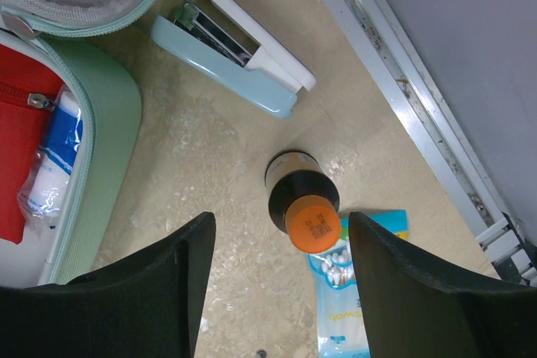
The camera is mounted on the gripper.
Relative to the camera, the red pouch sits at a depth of 0.189 metres.
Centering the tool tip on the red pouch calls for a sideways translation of 0.164 metres left.
